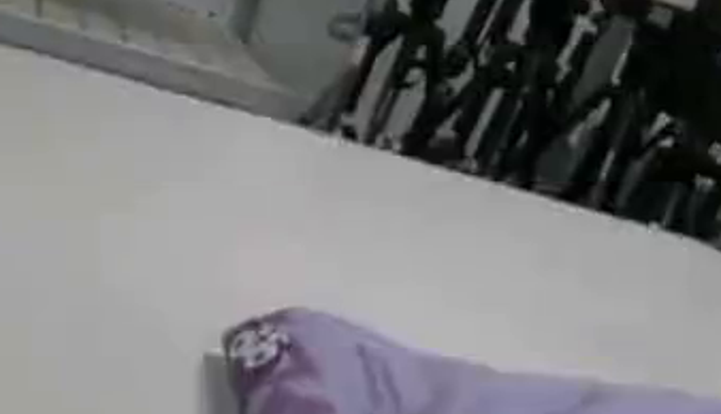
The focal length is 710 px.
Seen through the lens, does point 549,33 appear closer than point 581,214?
No

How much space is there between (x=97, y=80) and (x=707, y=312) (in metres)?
0.56

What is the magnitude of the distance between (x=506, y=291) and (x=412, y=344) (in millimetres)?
152

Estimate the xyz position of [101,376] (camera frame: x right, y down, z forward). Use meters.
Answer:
(-0.094, 0.061, 0.242)

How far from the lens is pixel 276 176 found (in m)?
0.52

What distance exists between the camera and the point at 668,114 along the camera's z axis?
5.051 feet

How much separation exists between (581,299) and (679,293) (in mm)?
188

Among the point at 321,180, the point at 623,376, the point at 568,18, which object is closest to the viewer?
the point at 623,376

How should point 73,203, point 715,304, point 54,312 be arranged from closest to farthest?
1. point 54,312
2. point 73,203
3. point 715,304

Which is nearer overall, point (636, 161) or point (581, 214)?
point (581, 214)

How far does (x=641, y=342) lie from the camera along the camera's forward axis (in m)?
0.51

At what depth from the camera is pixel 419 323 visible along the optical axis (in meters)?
0.39

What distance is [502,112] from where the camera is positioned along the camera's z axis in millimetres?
1426

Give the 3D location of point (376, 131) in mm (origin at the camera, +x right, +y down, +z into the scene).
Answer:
(23, -126, 1229)

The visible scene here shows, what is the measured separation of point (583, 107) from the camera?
5.258ft

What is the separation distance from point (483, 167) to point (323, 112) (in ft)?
1.76

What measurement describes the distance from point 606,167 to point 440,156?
1.208 ft

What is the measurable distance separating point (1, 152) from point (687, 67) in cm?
139.6

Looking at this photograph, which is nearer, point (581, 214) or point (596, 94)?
point (581, 214)

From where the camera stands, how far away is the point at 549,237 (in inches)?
26.52

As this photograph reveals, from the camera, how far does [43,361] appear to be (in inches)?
9.26

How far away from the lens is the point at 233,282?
0.35m

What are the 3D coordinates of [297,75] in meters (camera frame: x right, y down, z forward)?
(-0.129, -0.256, 1.422)
